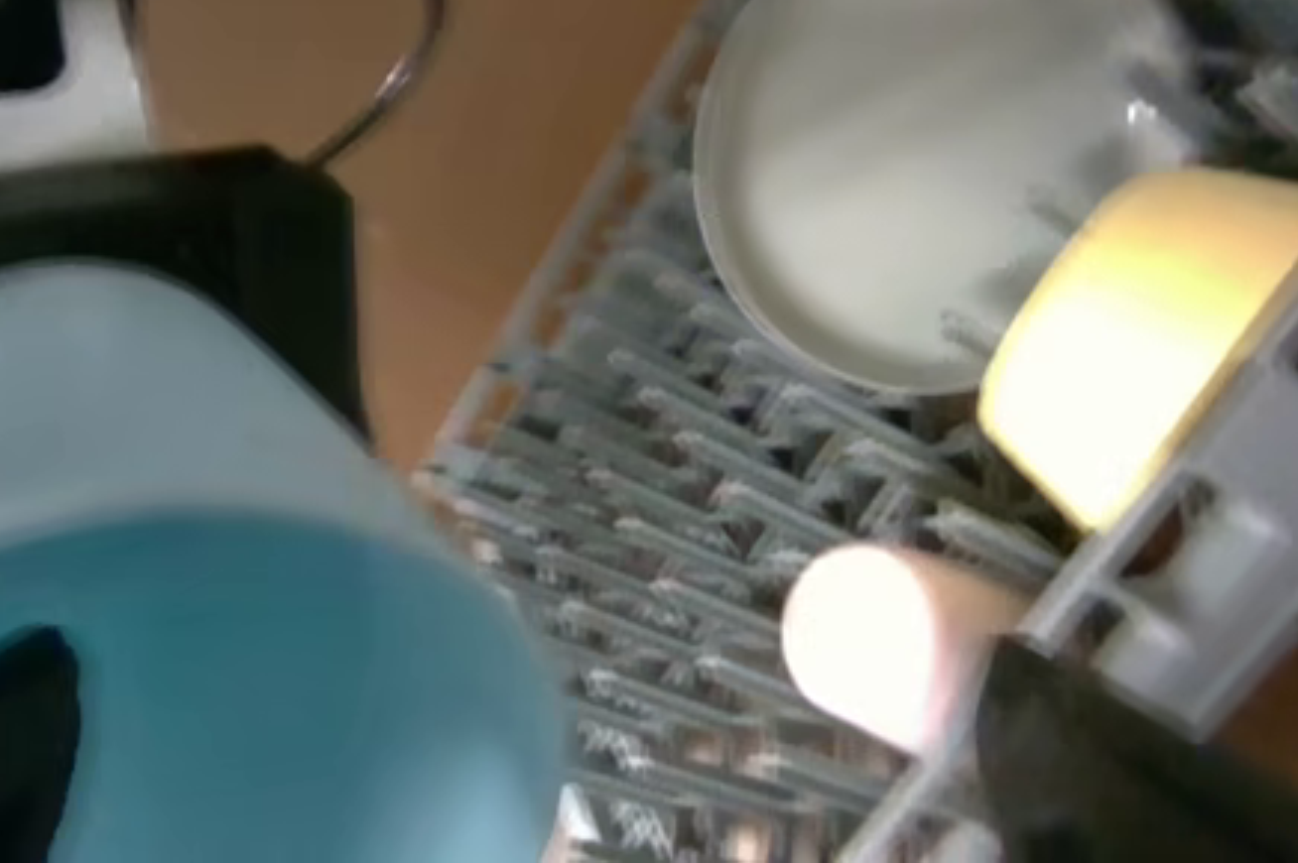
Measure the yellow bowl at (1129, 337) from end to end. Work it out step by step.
Physical size ≈ 10.1 cm
Opposite edges: (1025, 473), (1250, 176)
Size in the image = √((1250 − 1025)² + (473 − 176)²) = 373 px
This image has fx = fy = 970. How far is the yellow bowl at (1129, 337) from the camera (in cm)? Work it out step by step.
Depth = focal length × physical size ÷ size in the image = 970 × 10.1 ÷ 373 = 26.3 cm
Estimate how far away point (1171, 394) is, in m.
0.24
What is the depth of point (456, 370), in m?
0.95
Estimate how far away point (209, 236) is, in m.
0.16
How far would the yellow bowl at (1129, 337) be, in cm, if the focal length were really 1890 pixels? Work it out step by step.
Depth = focal length × physical size ÷ size in the image = 1890 × 10.1 ÷ 373 = 51.2 cm
